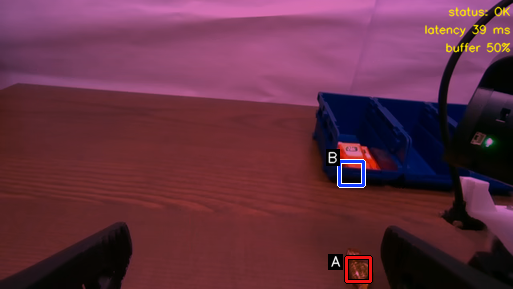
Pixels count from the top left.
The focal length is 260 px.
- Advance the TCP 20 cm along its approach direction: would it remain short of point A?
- no
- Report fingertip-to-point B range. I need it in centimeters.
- 30 cm
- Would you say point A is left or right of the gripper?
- right
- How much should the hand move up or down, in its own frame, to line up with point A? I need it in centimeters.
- 15 cm down
